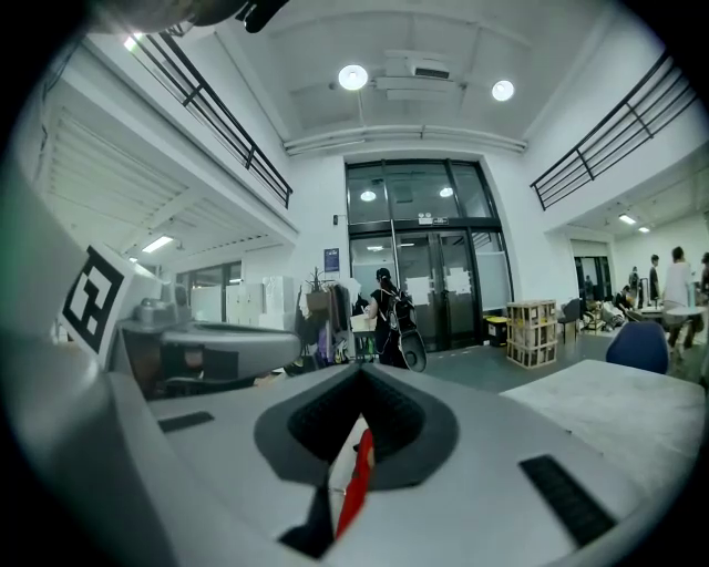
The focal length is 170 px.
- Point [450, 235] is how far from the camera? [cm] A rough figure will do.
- 306 centimetres
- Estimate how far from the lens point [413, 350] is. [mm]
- 1606 millimetres
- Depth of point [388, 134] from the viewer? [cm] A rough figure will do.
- 285 centimetres
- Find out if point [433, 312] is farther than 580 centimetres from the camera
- no
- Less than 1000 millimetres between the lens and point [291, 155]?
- no
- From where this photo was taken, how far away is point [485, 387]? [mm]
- 1443 millimetres
